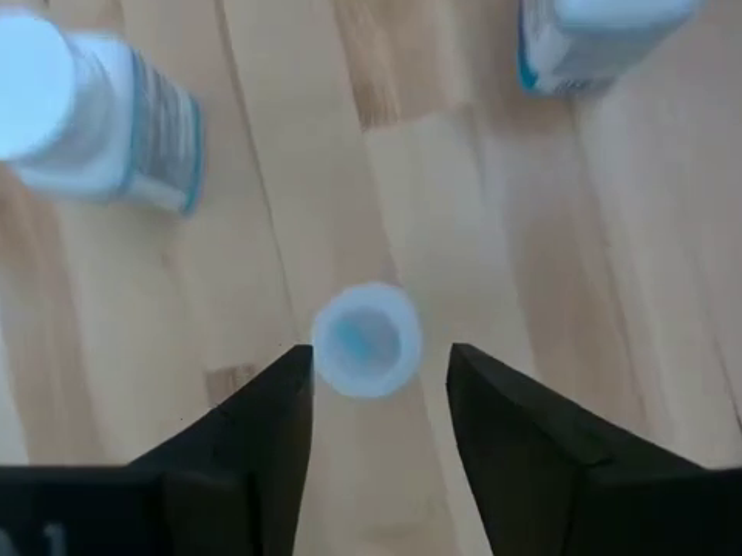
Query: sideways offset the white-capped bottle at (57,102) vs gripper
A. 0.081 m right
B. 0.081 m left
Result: B
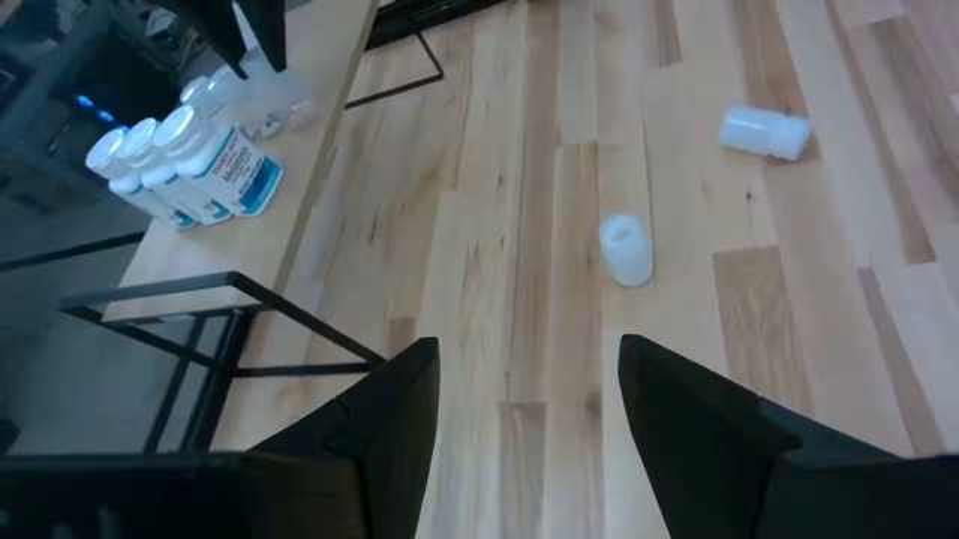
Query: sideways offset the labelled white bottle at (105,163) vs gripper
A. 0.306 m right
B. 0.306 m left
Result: B
